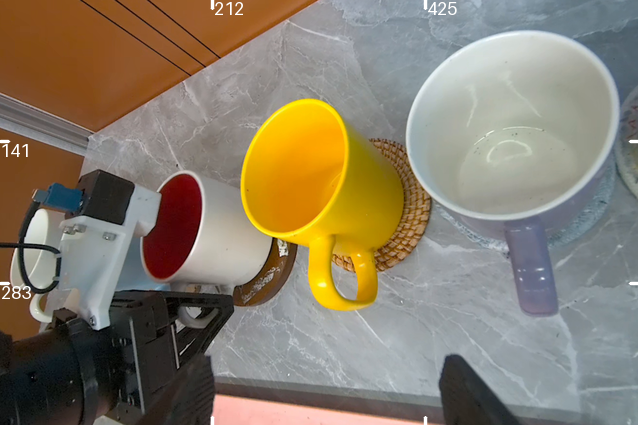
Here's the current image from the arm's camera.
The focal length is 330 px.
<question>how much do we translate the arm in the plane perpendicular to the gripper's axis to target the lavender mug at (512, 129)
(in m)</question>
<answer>0.126 m right, then 0.018 m up</answer>
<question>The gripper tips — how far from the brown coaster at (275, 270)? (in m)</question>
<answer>0.210 m</answer>
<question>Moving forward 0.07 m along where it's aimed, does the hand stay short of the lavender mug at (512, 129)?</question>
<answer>yep</answer>
